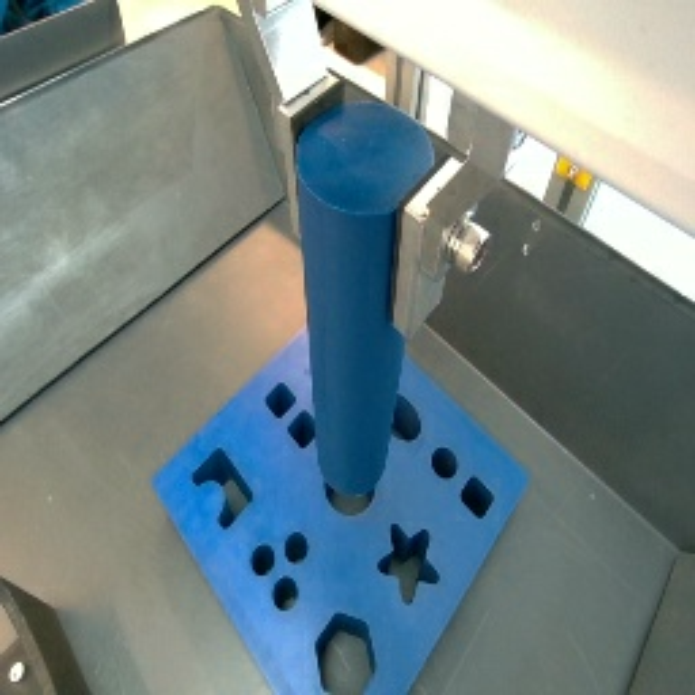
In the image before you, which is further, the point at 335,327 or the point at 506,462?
the point at 506,462

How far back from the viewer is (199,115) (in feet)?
1.755

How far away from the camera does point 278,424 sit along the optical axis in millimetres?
375

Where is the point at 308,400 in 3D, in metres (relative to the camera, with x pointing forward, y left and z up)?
(0.386, 0.029, -0.036)

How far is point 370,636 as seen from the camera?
0.297 metres

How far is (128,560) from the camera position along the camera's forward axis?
1.211 ft

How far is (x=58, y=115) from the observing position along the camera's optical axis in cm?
45.9

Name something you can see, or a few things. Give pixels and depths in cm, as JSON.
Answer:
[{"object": "blue block", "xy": [272, 533], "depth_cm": 33.1}]

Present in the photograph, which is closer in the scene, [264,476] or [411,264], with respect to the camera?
[411,264]

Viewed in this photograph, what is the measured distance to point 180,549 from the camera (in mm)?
374

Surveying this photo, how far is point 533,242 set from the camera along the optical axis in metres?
0.369

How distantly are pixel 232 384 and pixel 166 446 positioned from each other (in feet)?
0.262

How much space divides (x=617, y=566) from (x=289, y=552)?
0.285 m

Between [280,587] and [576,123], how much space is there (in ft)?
1.031

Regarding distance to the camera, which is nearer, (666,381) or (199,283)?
(666,381)

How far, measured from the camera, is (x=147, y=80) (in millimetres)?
505

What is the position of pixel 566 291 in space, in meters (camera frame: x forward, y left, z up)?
(0.363, -0.195, 0.036)

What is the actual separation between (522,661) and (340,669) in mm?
144
